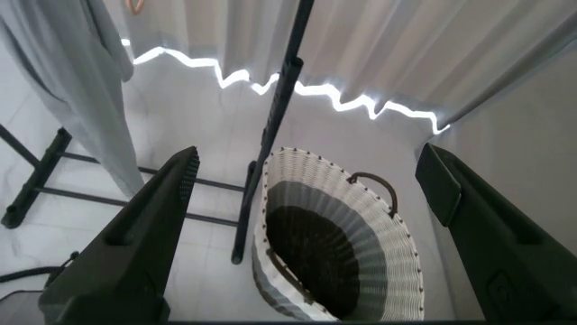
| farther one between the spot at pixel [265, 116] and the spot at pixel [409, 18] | The spot at pixel [265, 116] |
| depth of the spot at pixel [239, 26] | 119.8cm |
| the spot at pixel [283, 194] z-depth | 95.1cm |
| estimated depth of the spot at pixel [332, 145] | 139.9cm |
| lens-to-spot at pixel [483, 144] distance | 119.6cm |
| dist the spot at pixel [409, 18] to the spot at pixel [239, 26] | 67.2cm |
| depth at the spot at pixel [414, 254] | 72.7cm |
